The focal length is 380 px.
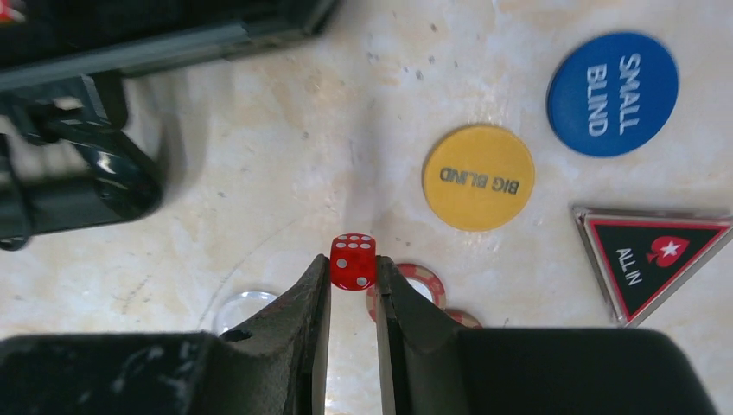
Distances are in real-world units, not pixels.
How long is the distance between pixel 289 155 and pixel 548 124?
0.371 ft

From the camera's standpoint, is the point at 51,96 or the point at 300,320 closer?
the point at 300,320

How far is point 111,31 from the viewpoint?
118 mm

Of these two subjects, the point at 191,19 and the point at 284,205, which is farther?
the point at 284,205

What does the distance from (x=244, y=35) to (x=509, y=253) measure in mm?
144

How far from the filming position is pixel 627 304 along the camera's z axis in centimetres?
17.4

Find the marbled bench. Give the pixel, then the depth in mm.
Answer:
[259, 130], 166 mm

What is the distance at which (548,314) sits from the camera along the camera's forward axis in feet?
0.613

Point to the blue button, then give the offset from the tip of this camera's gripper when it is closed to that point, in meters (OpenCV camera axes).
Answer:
[612,93], offset (0.102, -0.067, -0.001)

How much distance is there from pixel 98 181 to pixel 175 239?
4.4 cm

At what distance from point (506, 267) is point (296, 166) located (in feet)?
0.362

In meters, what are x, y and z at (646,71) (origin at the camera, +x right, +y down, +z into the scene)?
(0.110, -0.054, 0.145)

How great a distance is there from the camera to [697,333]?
18.5 cm

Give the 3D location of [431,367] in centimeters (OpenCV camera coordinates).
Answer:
(0.8, 1.8, 4.3)

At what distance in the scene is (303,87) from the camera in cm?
15.9

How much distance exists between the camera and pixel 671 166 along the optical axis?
0.523 ft

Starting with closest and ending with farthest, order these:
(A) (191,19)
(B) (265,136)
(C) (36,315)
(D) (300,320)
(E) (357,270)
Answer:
(D) (300,320)
(A) (191,19)
(E) (357,270)
(B) (265,136)
(C) (36,315)

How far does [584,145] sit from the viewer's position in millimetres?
156

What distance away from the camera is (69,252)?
0.193 metres

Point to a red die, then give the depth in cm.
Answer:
(353, 262), 14.2 cm
